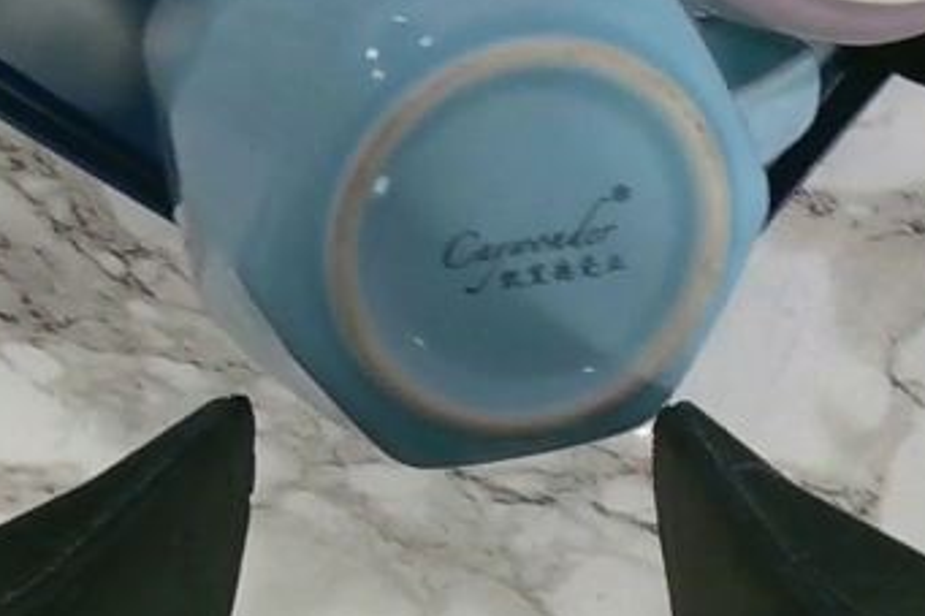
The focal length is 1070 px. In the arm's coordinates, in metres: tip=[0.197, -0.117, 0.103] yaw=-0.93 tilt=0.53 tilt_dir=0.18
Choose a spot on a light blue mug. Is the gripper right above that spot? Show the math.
Light blue mug: pixel (467, 150)
Where the gripper would land: (358, 223)
Offset right in the picture ≈ -0.001 m
Offset up in the picture ≈ 0.046 m
Picture right, in the arm's axes = (cos(yaw), sin(yaw)) = (cos(-0.93), sin(-0.93)) = (0.598, -0.802)
Picture up, in the arm's axes = (-sin(yaw), cos(yaw)) = (0.802, 0.598)
Move = offset right × picture right + offset up × picture up = -0.001 × (0.598, -0.802) + 0.046 × (0.802, 0.598) = (0.036, 0.028) m
New position = tip + move = (0.197, -0.117) + (0.036, 0.028) = (0.233, -0.089) m
Distance to move = √(0.036² + 0.028²) = 0.046 m
Lined up (within 0.02 m)? 0.046 ≥ 0.02, so no
